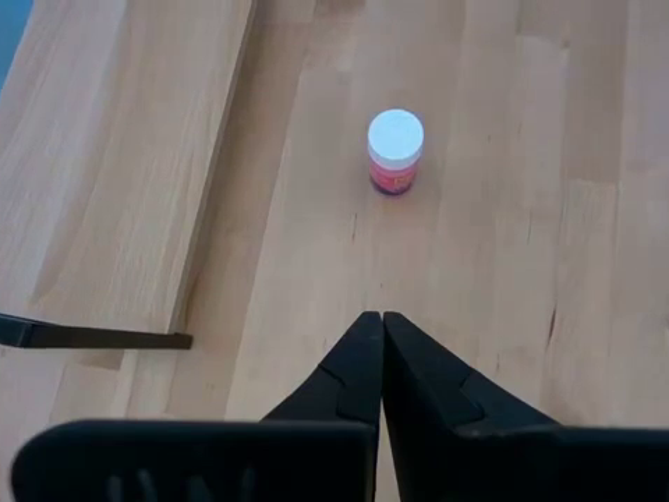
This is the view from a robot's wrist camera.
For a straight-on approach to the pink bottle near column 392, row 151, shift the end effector 26 millimeters to the right and 16 millimeters up.
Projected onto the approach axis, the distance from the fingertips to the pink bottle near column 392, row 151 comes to 223 millimeters.
